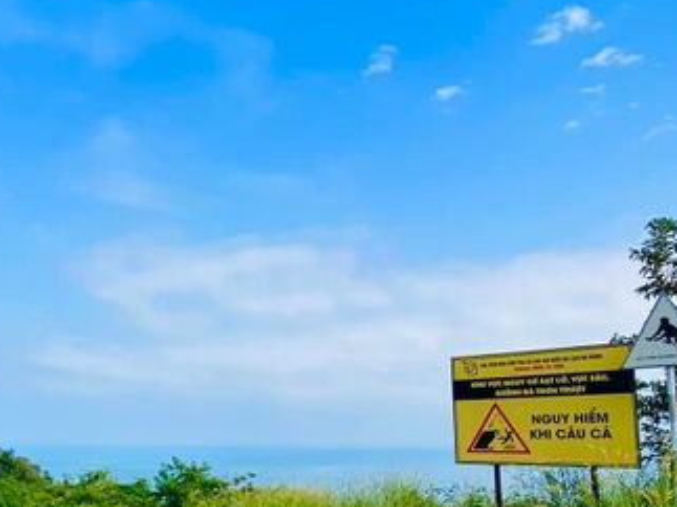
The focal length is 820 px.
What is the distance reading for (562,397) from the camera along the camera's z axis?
7627 mm

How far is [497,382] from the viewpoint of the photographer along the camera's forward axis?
8.12 metres

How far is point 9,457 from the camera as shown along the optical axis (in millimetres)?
32603

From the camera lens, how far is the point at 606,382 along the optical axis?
7.37 metres

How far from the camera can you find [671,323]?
6.79 m

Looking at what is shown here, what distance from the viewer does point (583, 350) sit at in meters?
7.57

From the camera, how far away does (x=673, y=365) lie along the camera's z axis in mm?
6699

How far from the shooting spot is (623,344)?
737 centimetres

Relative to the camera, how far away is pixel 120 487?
15.2 metres
